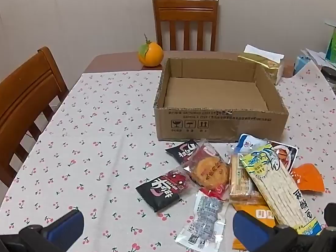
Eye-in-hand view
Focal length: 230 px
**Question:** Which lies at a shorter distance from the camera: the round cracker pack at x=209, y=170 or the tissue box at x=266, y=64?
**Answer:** the round cracker pack

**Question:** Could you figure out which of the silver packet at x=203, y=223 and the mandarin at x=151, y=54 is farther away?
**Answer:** the mandarin

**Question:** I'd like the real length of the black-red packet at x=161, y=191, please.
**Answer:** 8 centimetres

